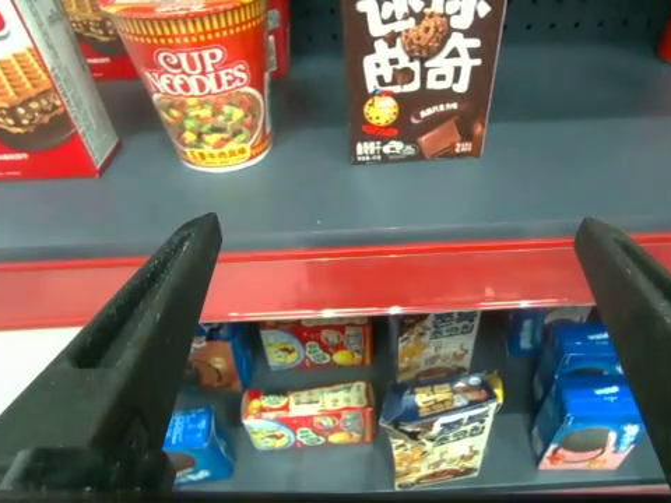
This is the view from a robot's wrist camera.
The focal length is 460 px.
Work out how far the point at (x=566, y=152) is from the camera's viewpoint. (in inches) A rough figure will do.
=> 12 inches.
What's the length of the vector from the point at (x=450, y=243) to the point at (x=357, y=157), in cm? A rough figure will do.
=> 9 centimetres.
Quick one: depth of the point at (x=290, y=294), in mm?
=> 262 millimetres.
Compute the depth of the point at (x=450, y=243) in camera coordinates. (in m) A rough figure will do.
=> 0.25 metres.
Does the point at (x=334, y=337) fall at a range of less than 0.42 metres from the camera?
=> No.
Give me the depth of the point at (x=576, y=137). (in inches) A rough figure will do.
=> 13 inches.
